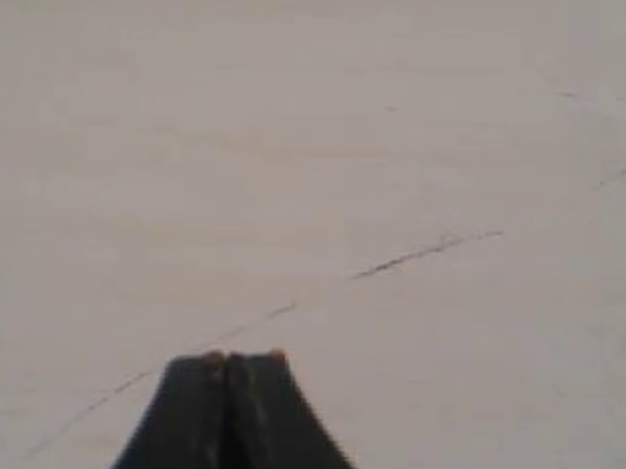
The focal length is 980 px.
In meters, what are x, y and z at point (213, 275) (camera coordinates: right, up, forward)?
(-0.039, -0.016, 0.383)

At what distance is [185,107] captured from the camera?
47.2cm

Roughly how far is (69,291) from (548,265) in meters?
0.18

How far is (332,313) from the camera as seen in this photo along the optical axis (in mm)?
369

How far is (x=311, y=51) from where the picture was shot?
1.688ft

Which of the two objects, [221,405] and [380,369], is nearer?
[221,405]

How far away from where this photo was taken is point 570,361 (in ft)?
1.17

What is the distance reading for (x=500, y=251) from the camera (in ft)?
1.30

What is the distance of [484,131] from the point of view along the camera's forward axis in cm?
46.1

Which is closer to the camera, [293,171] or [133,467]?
[133,467]

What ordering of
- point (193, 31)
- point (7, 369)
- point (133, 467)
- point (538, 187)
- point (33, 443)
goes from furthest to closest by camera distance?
point (193, 31), point (538, 187), point (7, 369), point (33, 443), point (133, 467)

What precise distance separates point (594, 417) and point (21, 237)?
0.23 meters

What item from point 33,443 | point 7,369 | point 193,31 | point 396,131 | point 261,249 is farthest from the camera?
point 193,31

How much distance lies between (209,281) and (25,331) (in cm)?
7.2

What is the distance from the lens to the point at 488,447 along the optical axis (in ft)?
1.07

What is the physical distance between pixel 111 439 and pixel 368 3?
32.0 centimetres

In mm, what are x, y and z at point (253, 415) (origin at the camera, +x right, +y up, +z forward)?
(-6, -18, 100)

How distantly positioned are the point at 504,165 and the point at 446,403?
0.456 ft

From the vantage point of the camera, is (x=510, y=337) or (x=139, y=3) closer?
(x=510, y=337)

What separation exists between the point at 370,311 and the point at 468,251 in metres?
0.05

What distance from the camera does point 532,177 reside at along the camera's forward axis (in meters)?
0.43

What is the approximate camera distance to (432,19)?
1.777 feet

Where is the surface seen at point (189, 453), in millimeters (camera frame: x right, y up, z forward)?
(-11, -20, 92)
